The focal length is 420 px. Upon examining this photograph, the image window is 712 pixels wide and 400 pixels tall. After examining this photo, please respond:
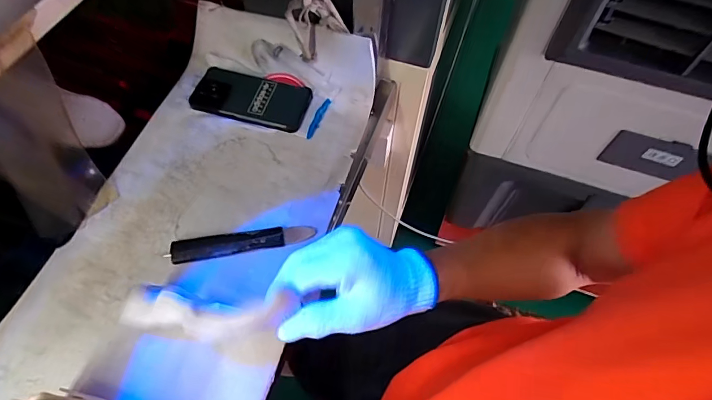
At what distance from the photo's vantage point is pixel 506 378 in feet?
1.07

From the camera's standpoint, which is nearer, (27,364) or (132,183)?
(27,364)

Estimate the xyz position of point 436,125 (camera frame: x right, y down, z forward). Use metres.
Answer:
(0.269, -0.248, 1.393)

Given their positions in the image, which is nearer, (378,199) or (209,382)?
(209,382)

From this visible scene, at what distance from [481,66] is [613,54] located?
67.9cm

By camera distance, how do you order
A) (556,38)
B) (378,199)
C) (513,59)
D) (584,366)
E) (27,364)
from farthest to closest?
1. (378,199)
2. (513,59)
3. (556,38)
4. (27,364)
5. (584,366)

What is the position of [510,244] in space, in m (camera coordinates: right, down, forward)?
(0.174, 0.051, 0.469)

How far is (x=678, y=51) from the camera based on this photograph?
0.55m

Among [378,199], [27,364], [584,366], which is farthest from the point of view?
[378,199]

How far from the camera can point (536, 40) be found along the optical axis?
626 mm

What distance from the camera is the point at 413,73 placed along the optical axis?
653mm

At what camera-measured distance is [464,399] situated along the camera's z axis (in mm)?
364

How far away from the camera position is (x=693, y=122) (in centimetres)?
64.7

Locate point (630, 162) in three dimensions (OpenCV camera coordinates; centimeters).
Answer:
(49.7, -6.7, 75.5)

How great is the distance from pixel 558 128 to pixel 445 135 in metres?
0.67

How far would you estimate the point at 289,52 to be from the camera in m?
0.62

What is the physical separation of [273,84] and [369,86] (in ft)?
0.46

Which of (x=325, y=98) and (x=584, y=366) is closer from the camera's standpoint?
(x=584, y=366)

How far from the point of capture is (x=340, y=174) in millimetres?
567

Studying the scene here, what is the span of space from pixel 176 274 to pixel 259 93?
0.28 m

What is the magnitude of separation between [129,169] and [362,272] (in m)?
0.38

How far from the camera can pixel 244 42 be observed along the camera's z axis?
0.64m

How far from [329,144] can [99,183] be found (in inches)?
11.89
